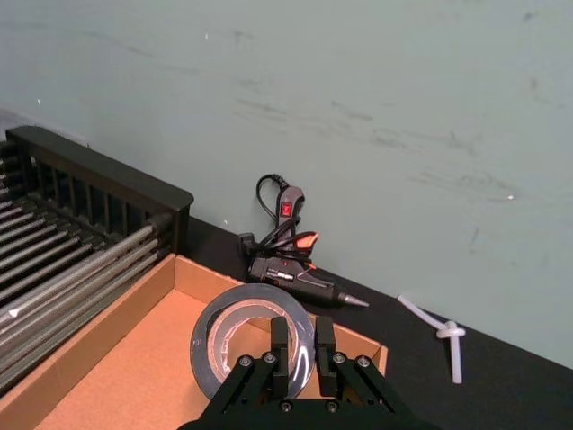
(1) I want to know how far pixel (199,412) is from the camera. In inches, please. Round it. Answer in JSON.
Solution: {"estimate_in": 10}
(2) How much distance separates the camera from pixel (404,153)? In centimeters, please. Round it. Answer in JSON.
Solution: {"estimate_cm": 33}
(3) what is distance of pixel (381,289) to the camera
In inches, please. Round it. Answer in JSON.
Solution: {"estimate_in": 16}
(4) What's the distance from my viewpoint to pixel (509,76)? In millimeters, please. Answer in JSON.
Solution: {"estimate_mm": 273}
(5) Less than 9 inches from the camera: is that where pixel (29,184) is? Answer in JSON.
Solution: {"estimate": false}
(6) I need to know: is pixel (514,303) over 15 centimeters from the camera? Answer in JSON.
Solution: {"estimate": true}
